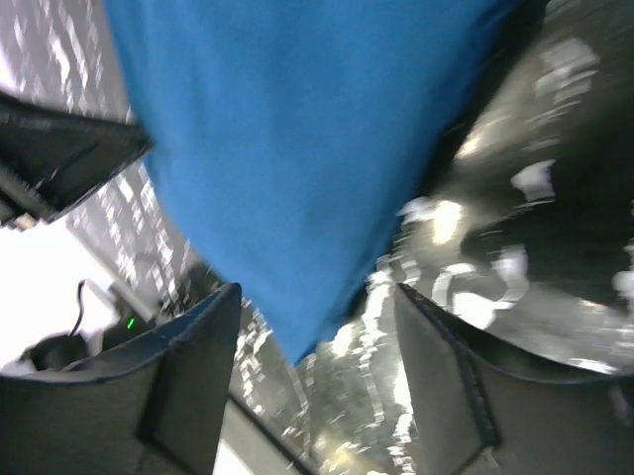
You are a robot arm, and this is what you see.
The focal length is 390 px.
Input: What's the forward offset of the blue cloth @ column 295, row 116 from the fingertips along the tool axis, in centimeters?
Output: Approx. 6.0 cm.
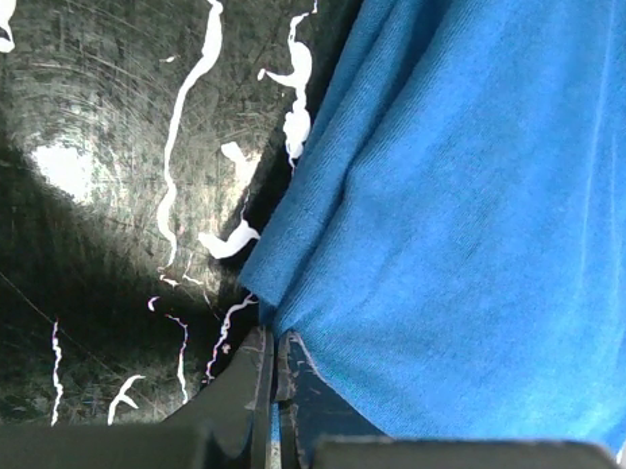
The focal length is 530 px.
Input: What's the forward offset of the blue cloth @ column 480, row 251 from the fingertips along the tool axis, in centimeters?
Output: Approx. 3.6 cm.
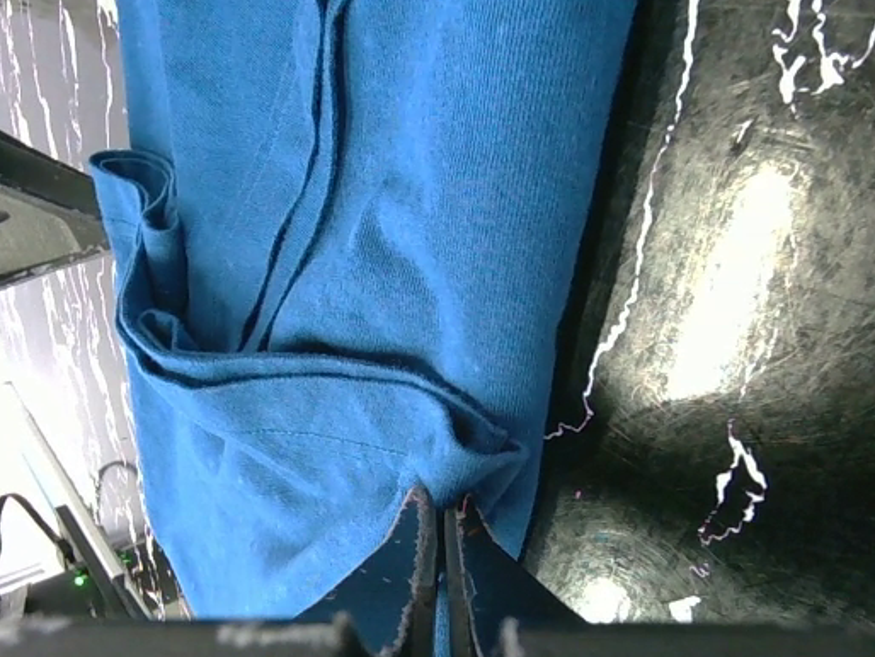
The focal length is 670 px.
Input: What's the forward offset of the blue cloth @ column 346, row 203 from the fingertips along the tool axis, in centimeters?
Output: Approx. 5.8 cm.
